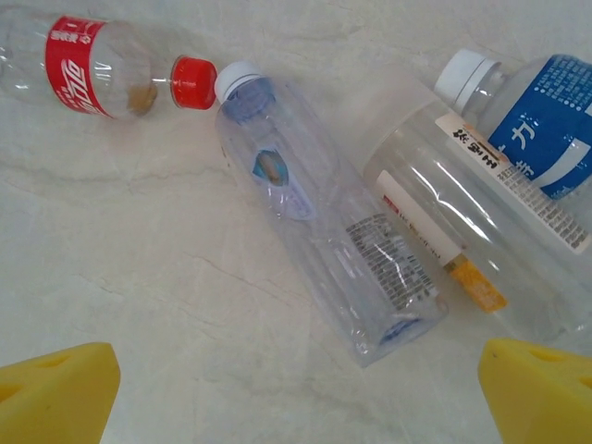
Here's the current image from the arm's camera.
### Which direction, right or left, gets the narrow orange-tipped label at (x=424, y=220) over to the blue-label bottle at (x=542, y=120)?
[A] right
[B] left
A

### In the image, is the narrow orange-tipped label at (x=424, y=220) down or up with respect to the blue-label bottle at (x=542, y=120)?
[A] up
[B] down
B

